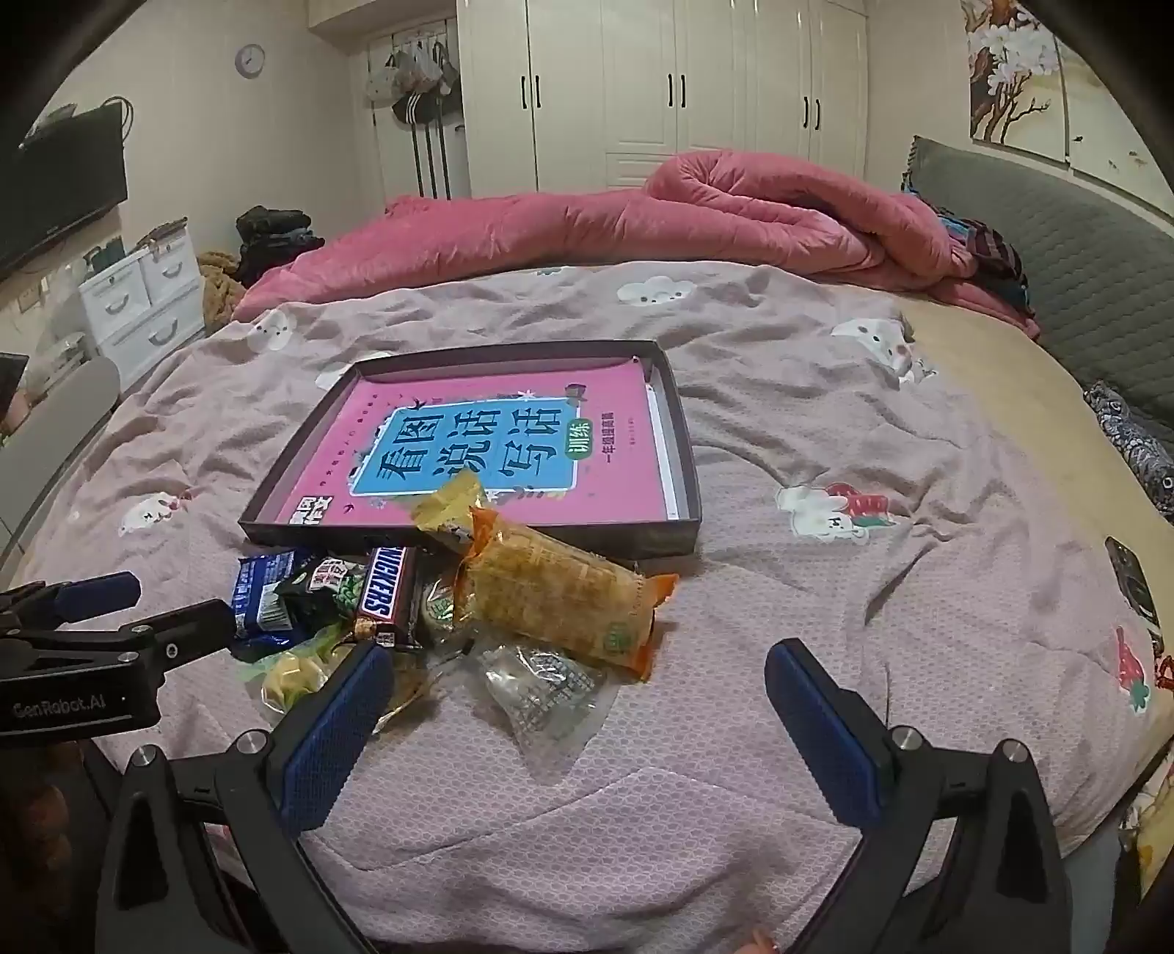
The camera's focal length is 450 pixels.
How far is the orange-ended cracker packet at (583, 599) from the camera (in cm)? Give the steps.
Physical size: about 8.6 cm
Endpoints: (464, 558), (652, 624)
Size in the image = sqrt((652 - 464)^2 + (624 - 558)^2) = 199 px
Depth = focal length * physical size / size in the image = 450 * 8.6 / 199 = 19.4 cm
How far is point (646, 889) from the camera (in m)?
0.13
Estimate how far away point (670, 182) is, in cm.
80.7
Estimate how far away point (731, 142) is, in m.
1.79
